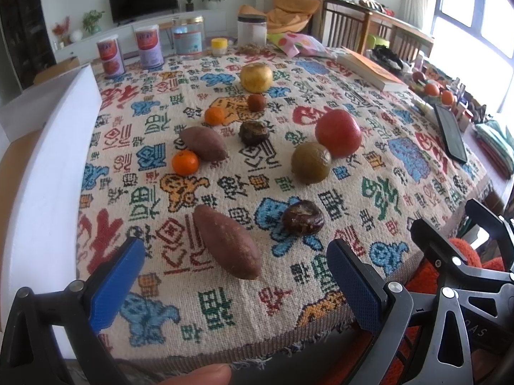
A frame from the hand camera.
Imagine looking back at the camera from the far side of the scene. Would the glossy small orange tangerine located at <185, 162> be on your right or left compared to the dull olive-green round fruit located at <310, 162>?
right

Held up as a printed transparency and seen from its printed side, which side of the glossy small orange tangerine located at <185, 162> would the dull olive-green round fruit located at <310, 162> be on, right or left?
right

